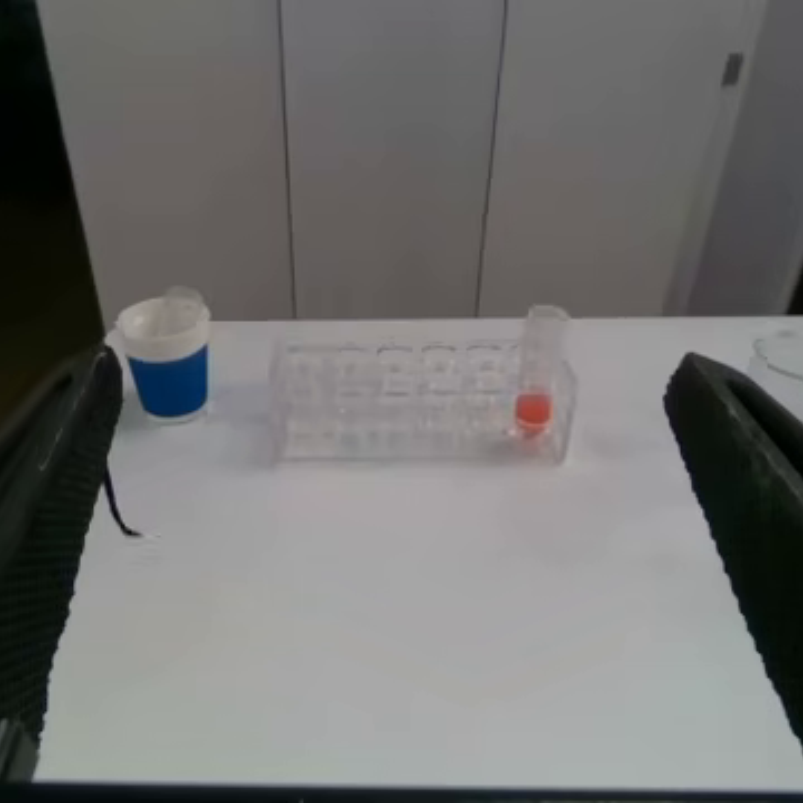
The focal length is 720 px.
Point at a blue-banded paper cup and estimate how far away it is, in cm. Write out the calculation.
Location: (163, 324)
Endpoints: (155, 299), (194, 415)
Span in the image = √((194 − 155)² + (415 − 299)²) = 122 px
Real span ≈ 10.7 cm
Depth = focal length × real span ÷ span in the image = 720 × 10.7 ÷ 122 = 63.1 cm
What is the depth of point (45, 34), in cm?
116.2
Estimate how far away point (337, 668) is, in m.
0.429
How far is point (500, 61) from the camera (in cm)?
127.5
